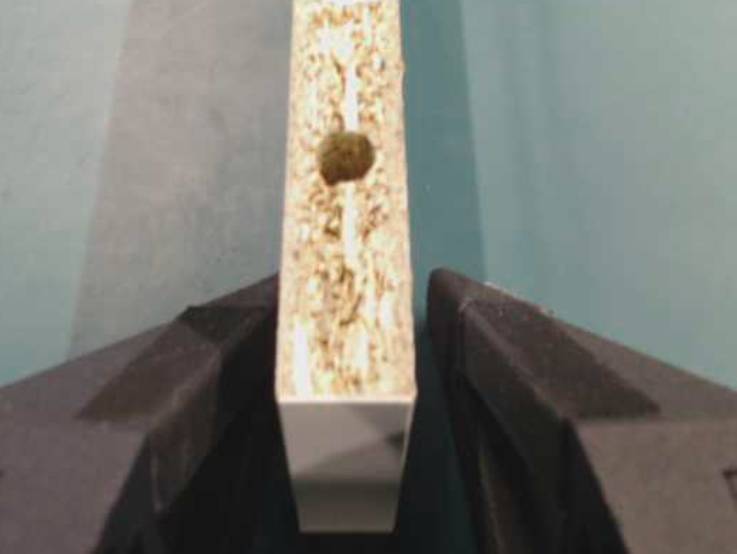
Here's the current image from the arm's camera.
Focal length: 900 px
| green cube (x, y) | not in frame |
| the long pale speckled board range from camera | 4.4 in |
